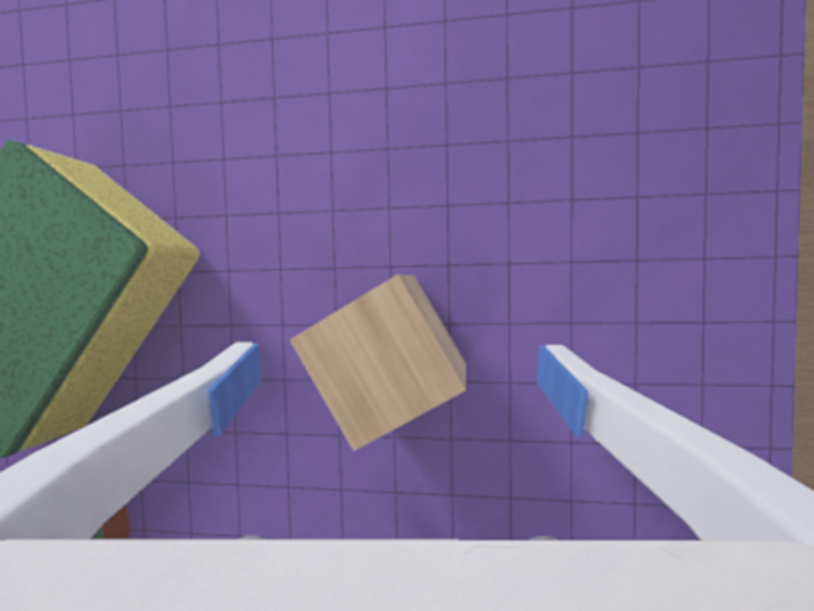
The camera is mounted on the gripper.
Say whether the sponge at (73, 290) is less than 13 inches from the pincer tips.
Yes.
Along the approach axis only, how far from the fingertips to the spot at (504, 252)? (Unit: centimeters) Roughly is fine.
About 3 centimeters.
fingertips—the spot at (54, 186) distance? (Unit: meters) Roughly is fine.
About 0.15 meters.
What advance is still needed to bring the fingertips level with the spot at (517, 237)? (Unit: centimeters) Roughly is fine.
About 3 centimeters.
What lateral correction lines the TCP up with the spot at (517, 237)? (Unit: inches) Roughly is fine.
2 inches to the right.
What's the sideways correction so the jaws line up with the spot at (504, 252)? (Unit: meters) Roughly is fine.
0.04 meters to the right.
